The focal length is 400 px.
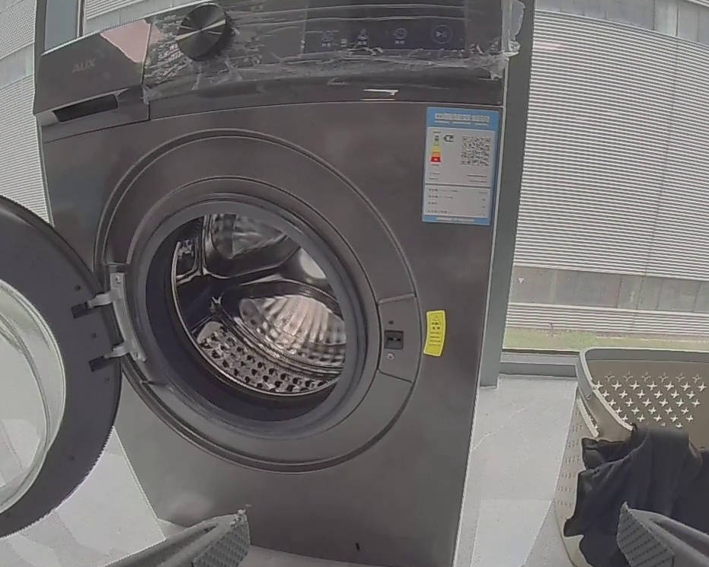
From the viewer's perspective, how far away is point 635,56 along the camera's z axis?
872mm

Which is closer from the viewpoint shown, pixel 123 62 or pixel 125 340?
pixel 123 62

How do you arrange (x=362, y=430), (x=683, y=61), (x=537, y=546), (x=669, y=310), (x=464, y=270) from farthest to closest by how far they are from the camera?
1. (x=669, y=310)
2. (x=683, y=61)
3. (x=537, y=546)
4. (x=362, y=430)
5. (x=464, y=270)

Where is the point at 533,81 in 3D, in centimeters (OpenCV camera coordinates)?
(47.5, -57.6, 96.9)

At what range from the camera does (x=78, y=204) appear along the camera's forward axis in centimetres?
48.4

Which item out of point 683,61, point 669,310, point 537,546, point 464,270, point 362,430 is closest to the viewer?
point 464,270

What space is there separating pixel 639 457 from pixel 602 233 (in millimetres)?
870

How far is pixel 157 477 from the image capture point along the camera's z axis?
0.63m

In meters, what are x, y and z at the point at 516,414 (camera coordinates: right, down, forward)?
(0.440, 0.360, 0.987)

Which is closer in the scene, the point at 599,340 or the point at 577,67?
the point at 577,67

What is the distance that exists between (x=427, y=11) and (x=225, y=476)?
0.67 metres

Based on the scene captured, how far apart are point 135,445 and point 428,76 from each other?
69.9cm

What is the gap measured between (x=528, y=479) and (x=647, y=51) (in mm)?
1218

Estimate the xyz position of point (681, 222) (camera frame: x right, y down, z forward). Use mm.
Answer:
(1011, -218, 981)

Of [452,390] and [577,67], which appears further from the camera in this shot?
[577,67]

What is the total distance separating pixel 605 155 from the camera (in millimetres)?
984

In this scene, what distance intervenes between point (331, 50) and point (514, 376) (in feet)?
3.64

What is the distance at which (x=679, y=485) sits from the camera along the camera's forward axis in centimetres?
36.7

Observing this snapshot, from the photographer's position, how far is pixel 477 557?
0.59m

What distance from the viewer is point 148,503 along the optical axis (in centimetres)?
75.2

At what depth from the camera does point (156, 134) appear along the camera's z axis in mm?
421

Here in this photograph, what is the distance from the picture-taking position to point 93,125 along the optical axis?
43.8cm

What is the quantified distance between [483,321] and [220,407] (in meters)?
0.38
